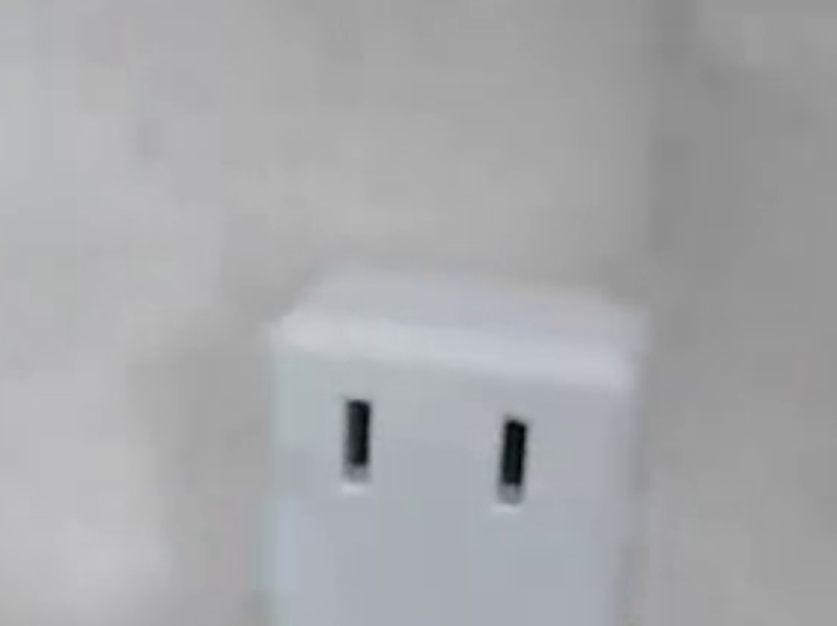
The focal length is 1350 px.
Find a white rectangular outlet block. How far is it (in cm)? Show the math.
Location: (457, 505)
Edge pixels: (260, 569), (625, 598)
Size in pixels = sqrt((625 - 260)^2 + (598 - 569)^2) = 366 px
Real size ≈ 2.9 cm
Distance = focal length * real size / size in pixels = 1350 * 2.9 / 366 = 10.7 cm
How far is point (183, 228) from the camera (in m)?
0.107
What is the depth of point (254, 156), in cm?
10.5
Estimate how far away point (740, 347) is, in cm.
11.0
